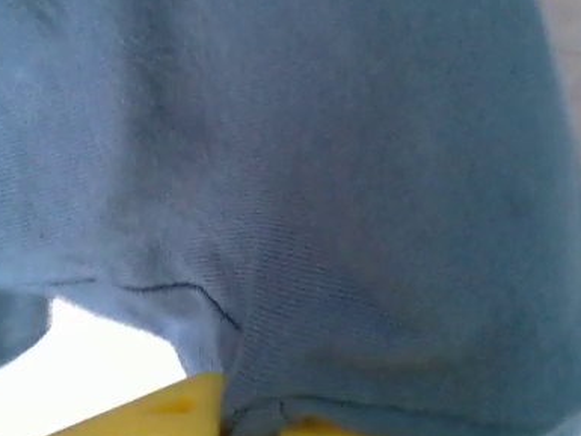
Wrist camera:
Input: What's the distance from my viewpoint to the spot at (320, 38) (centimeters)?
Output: Approximately 6.8cm.
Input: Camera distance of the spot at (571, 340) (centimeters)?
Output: That's 7.1cm.
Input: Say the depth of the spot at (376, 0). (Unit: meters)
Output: That's 0.066m.
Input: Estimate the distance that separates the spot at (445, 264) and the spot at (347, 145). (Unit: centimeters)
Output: About 1.7cm apart.
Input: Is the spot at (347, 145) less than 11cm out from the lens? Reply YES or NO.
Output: YES
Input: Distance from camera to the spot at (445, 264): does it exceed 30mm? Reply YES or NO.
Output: YES
